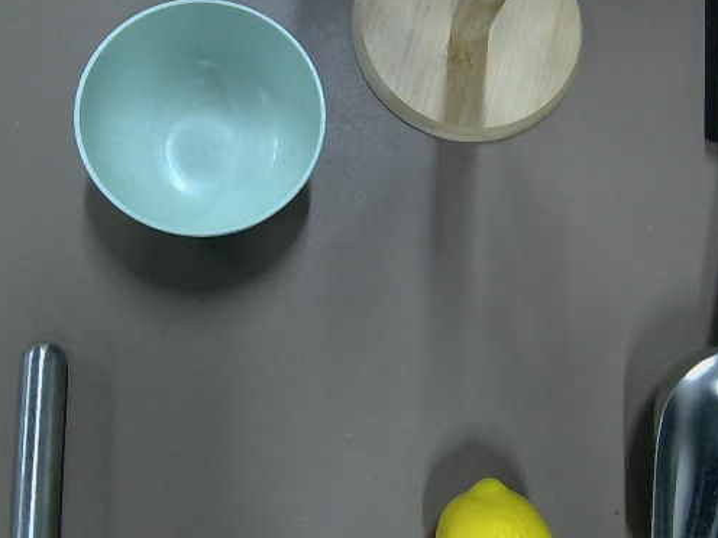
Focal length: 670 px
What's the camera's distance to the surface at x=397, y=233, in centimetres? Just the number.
41.8
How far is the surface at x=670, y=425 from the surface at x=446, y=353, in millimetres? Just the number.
131
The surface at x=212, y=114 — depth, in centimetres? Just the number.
40.6
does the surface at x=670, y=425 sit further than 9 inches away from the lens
Yes
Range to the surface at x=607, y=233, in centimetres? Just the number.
43.4
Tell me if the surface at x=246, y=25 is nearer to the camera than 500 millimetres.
Yes
